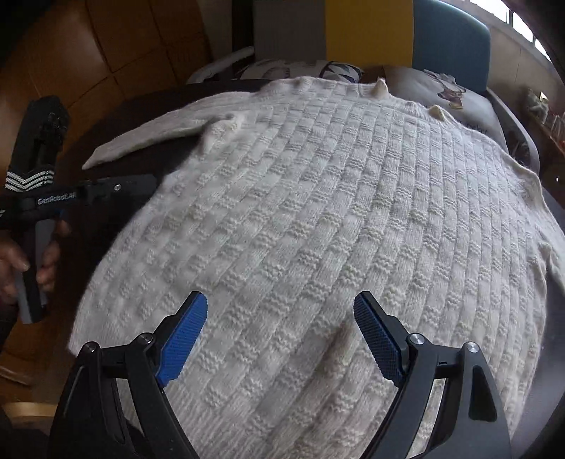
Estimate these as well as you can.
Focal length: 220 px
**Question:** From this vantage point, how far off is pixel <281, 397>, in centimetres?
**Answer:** Estimated at 10.1 cm.

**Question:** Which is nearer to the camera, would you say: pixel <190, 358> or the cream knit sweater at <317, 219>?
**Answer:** Pixel <190, 358> is closer.

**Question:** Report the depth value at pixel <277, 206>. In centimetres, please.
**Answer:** Estimated at 17.3 cm.

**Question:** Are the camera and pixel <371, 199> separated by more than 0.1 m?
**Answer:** yes

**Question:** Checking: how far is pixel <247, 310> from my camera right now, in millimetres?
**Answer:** It's 131 mm away.

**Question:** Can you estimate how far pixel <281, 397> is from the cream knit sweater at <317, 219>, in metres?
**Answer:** My estimate is 0.126 m.

